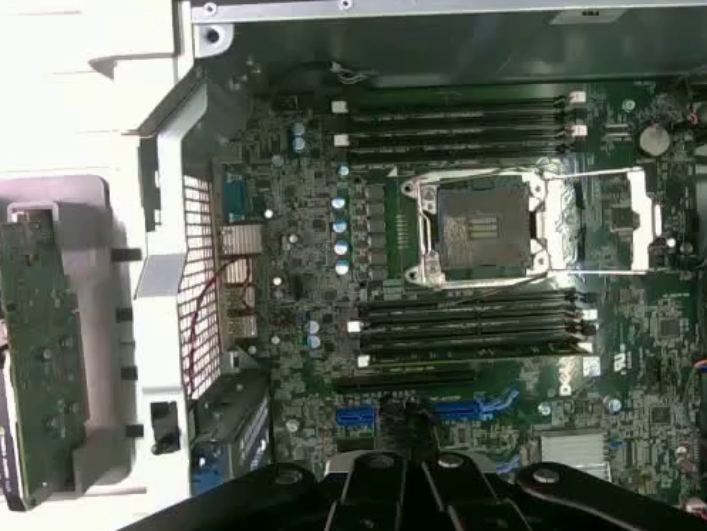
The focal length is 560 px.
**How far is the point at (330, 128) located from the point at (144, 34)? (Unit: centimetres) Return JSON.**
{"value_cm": 15.7}

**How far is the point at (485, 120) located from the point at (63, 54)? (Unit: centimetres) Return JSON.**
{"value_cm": 28.1}

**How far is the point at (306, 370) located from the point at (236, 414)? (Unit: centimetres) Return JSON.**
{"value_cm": 7.9}

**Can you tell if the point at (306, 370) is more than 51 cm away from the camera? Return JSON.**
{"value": false}

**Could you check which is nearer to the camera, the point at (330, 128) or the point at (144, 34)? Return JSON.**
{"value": "point at (144, 34)"}

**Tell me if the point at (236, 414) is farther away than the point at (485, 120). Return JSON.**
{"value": false}

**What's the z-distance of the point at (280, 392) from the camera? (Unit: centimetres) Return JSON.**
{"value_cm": 36.6}

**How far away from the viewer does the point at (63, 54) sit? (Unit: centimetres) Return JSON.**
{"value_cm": 37.4}

